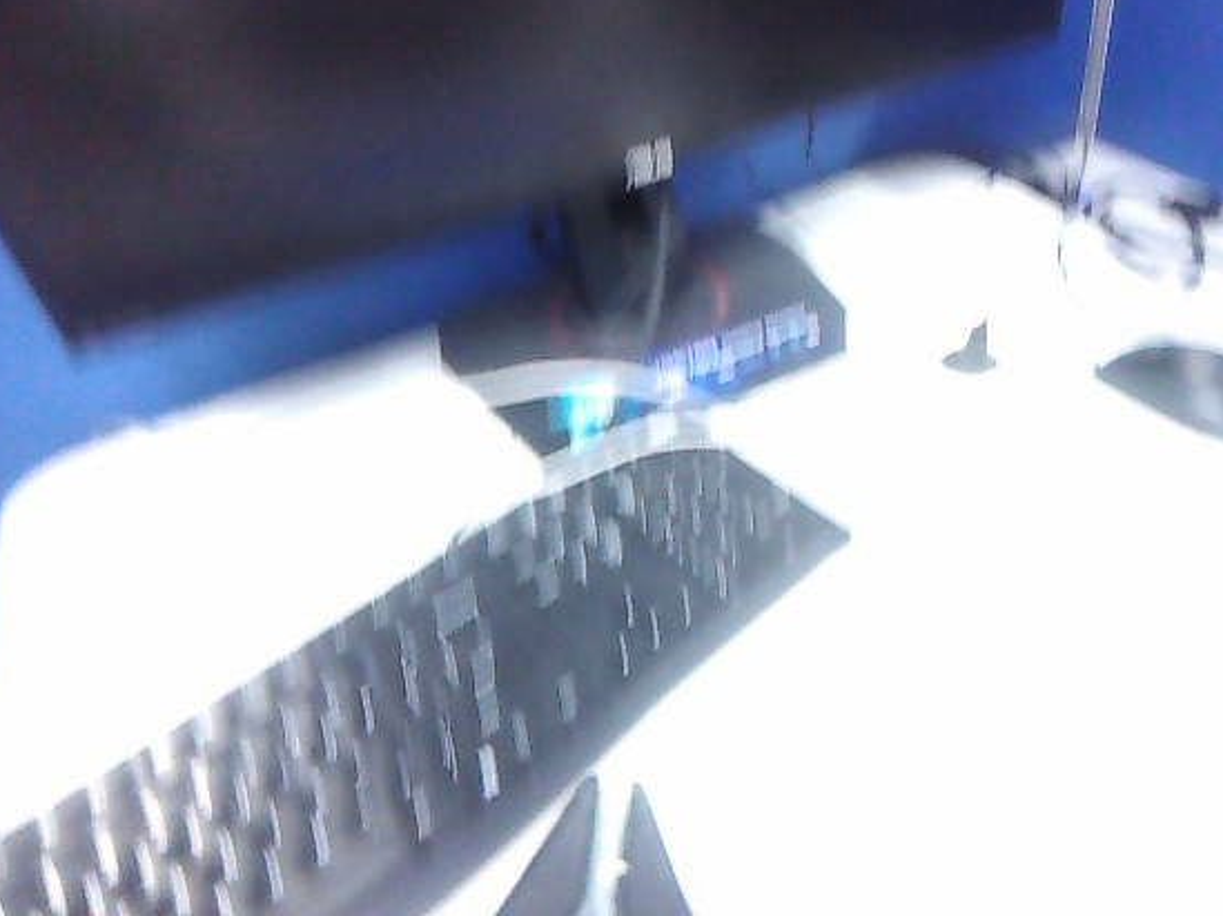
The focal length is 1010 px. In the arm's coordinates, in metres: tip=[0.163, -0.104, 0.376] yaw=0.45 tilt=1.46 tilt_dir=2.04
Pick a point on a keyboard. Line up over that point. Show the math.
Keyboard: at (428, 694)
Where the gripper would land: below the image
Error right in the image ~ -0.154 m
Error up in the image ~ 0.223 m
Image right, in the arm's axes = (cos(yaw), sin(yaw)) = (cos(0.45), sin(0.45)) = (0.900, 0.435)
Image up, in the arm's axes = (-sin(yaw), cos(yaw)) = (-0.435, 0.900)
Move = error right * image right + error up * image up = -0.154 * (0.900, 0.435) + 0.223 * (-0.435, 0.900) = (-0.236, 0.134) m
Target = tip + move = (0.163, -0.104) + (-0.236, 0.134) = (-0.073, 0.030) m
Distance to move = sqrt((-0.236)**2 + 0.134**2) = 0.271 m
Lined up to begin with (within 0.02 m)? 0.271 >= 0.02, so no
